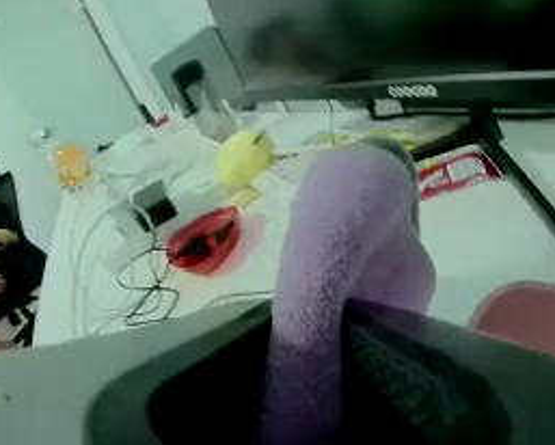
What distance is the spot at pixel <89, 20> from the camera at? ~2.094 m
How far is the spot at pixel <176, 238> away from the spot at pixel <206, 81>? ~0.350 m
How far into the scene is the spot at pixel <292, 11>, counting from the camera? ~0.264 m
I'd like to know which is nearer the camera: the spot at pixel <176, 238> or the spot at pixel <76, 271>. the spot at pixel <176, 238>
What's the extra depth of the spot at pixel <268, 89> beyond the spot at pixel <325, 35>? ~0.149 m
